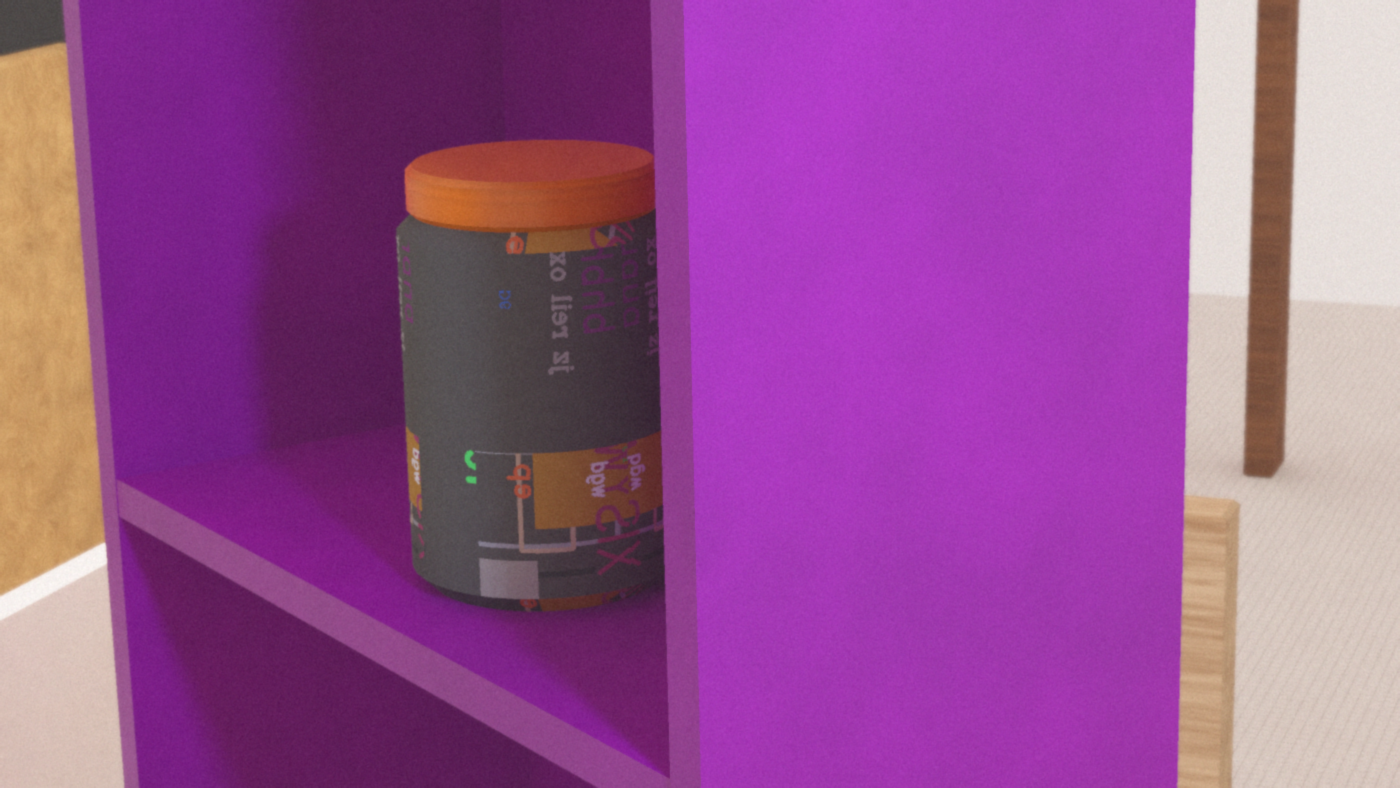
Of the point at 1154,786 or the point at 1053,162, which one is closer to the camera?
the point at 1053,162

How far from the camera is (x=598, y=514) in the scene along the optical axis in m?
0.84

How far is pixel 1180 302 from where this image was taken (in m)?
0.77

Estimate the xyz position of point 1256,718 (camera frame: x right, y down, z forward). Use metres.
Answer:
(0.636, 0.371, 3.220)

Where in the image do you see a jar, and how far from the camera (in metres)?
(533, 373), 0.826 metres

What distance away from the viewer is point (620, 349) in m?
0.83

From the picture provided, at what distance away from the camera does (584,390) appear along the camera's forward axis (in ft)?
2.72

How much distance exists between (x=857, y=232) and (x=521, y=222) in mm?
147

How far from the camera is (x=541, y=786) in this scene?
112.3 centimetres

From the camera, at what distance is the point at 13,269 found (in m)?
2.67

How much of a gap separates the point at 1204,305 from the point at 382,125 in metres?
4.33

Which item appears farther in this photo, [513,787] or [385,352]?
[513,787]

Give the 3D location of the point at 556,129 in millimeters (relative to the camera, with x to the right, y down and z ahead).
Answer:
(-53, -97, 1032)

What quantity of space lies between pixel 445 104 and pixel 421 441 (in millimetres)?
230

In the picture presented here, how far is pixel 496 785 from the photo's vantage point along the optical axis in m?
1.12

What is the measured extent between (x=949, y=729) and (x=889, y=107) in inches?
6.74

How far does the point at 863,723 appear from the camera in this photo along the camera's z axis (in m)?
0.74
